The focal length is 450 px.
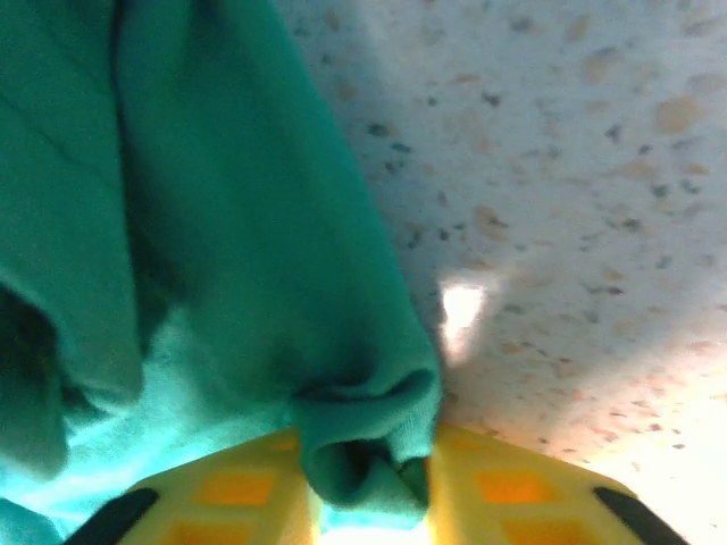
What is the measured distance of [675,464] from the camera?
0.078 m

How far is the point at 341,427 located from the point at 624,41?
6.5 cm

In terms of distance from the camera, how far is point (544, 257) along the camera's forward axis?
0.205 ft

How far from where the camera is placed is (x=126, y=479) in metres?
0.096

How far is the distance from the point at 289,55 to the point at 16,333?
55 mm

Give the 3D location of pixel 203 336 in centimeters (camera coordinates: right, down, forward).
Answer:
(-2.8, 1.0, 7.8)

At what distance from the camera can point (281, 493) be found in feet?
0.205

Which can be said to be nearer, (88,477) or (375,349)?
(375,349)

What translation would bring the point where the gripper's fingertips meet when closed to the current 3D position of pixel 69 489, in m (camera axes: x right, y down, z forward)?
(-0.068, 0.013, 0.006)

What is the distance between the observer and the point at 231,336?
0.077 m

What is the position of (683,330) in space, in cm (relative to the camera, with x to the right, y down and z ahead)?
(4.6, 0.8, 6.3)

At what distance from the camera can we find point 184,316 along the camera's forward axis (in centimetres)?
7.6

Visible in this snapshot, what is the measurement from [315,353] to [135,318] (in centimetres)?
2.9

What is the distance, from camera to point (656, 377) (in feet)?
0.226

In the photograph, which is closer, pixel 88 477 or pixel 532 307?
pixel 532 307

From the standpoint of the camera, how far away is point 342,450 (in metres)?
0.078

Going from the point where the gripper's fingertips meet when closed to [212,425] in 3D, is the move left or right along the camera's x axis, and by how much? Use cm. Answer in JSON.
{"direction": "left", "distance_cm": 3.1}

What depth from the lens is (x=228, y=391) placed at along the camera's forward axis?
8.2cm

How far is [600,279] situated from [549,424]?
0.032 metres

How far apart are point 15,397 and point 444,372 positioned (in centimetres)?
6.7

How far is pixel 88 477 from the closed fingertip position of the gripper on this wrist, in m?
0.061

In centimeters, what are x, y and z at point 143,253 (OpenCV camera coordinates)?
(-3.6, -0.4, 7.1)

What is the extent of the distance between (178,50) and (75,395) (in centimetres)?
5.5

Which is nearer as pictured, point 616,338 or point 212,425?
point 616,338
